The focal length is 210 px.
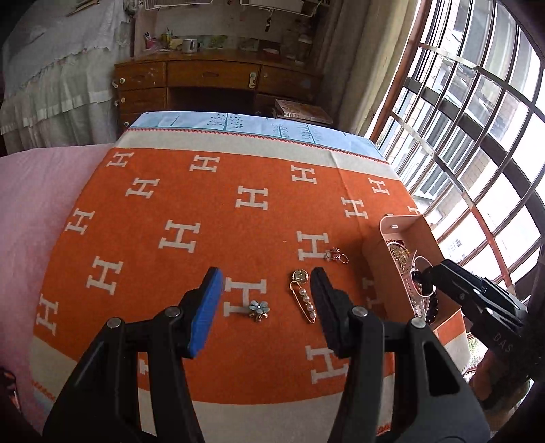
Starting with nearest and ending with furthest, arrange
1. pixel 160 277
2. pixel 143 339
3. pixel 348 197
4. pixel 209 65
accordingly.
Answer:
pixel 143 339 → pixel 160 277 → pixel 348 197 → pixel 209 65

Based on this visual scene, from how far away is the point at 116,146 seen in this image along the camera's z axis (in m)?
0.339

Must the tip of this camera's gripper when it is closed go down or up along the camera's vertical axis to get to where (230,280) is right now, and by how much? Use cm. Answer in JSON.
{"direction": "down", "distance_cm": 3.9}

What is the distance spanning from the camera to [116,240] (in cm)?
22.0

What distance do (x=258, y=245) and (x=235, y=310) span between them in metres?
0.087

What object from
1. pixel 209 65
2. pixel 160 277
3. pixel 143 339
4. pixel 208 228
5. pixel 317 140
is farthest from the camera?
pixel 209 65

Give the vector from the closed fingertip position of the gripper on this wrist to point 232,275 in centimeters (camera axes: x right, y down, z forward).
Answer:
(-3.8, 3.4, 9.8)

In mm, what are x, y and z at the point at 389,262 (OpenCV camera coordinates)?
(156, 61, 228)

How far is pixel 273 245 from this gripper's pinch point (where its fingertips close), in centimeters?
13.4

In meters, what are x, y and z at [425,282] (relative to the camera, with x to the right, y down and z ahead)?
(0.239, 0.102, 0.235)

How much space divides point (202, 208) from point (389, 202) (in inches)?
13.96

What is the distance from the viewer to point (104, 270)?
19.2 cm

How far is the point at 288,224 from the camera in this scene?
29.0 cm

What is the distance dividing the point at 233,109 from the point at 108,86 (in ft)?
2.659

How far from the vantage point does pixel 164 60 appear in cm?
77.4

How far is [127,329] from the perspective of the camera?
0.208 ft

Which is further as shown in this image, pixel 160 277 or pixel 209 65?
pixel 209 65

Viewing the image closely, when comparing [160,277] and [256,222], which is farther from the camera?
[256,222]

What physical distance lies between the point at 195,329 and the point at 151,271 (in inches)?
6.97

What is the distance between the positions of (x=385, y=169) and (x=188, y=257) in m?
0.490

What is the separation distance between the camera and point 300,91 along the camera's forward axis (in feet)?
3.343

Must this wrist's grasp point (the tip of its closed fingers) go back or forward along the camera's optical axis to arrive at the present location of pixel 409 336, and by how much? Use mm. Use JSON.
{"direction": "back", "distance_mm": 73}

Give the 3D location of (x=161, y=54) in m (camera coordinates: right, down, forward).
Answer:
(-0.608, -0.935, 0.836)

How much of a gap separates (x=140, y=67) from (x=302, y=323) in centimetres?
129.6

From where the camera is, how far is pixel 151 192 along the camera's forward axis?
283 mm

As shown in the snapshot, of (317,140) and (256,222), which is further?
(317,140)

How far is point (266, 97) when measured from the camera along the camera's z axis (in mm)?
1031
